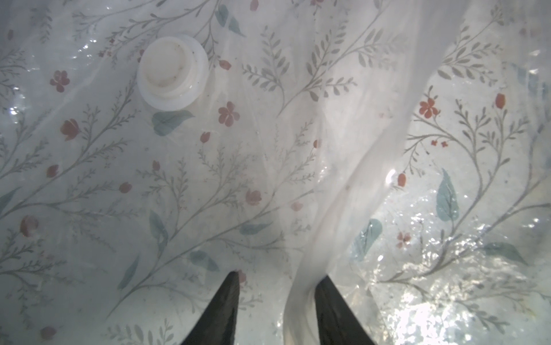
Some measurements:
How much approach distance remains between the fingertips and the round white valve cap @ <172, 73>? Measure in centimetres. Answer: 9.8 cm
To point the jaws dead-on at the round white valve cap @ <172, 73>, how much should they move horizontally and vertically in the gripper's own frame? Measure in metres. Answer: 0.077 m left / 0.084 m up
